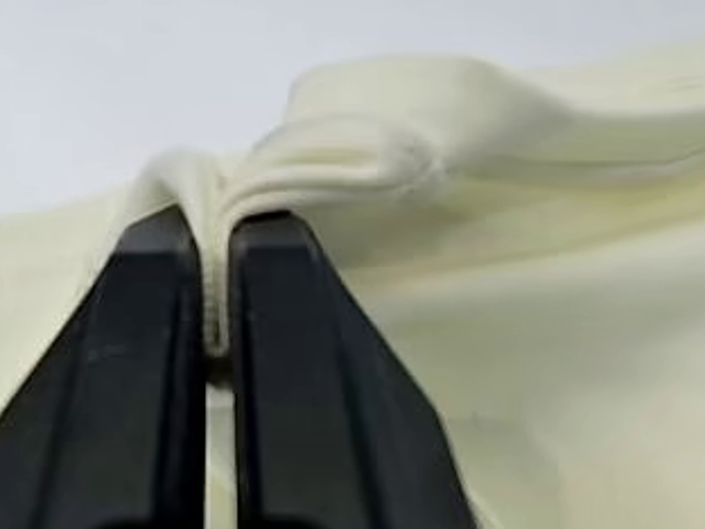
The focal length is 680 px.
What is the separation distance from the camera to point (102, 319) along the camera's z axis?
67 mm

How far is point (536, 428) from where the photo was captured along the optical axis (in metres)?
0.164

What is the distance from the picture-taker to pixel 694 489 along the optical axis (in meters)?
0.158

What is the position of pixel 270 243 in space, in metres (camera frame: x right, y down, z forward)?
(-0.009, -0.002, 0.077)

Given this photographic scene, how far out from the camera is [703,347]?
17.8 centimetres

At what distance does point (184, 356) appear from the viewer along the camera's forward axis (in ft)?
0.216

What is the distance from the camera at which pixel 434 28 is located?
0.254 meters

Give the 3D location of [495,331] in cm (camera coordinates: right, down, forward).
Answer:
(3.4, 1.6, 17.2)

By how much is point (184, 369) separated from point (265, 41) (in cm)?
19.3

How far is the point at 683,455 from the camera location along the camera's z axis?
16.2cm

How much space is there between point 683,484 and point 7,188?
0.178m

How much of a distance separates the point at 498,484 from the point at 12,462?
11.9 cm

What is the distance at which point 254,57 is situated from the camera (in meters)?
0.229

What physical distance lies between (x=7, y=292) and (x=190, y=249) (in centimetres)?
10.4

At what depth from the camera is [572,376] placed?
16.9cm

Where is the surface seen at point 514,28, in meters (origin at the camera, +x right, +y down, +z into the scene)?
(0.060, -0.089, 0.261)

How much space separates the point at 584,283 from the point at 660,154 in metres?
0.051

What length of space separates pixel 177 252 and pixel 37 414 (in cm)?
2.4
